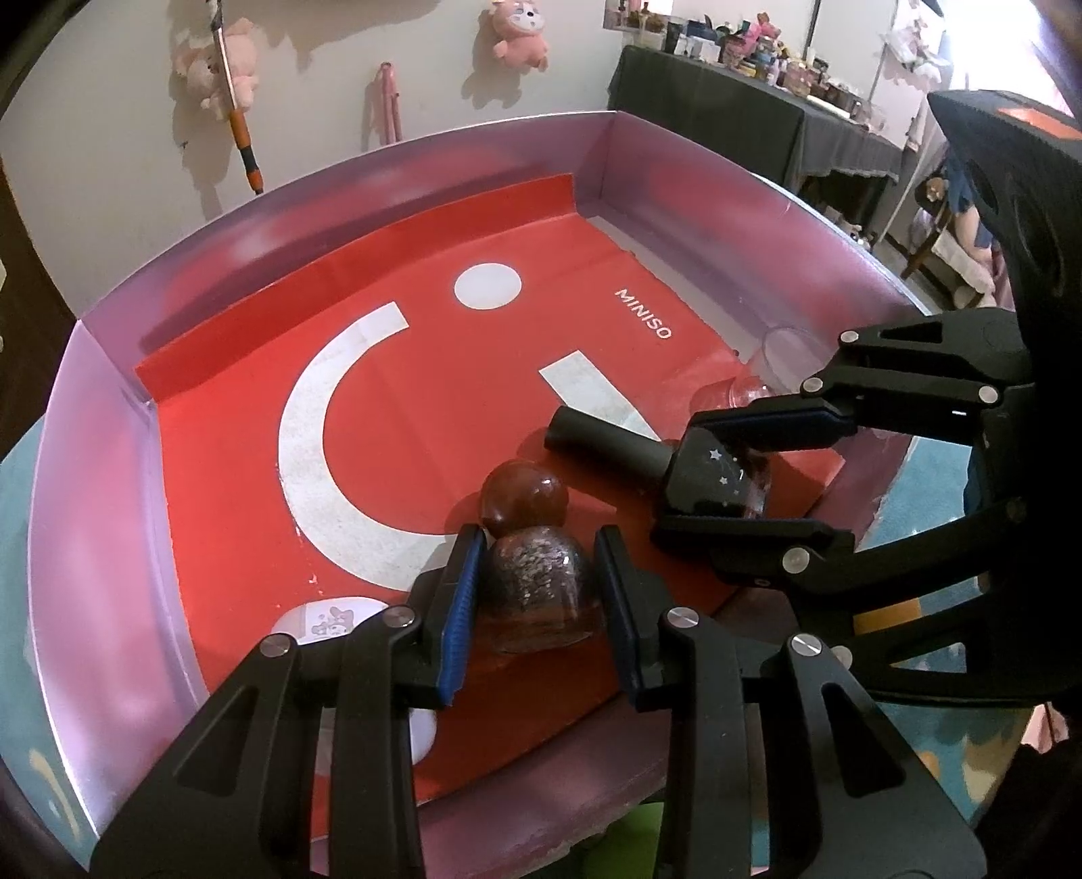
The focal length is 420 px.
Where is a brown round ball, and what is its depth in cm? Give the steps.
Position in the image: (523, 497)
Edge pixels: (478, 505), (566, 486)
Apparent size = √((566 − 478)² + (505 − 486)²) = 90 px
True size ≈ 2.5 cm
Distance = focal length × true size ÷ apparent size = 420 × 2.5 ÷ 90 = 11.7 cm
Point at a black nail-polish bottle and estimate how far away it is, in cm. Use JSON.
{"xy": [711, 477], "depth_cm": 12.1}
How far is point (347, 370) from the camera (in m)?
0.162
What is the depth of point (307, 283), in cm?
16.3
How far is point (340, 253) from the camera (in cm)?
16.5
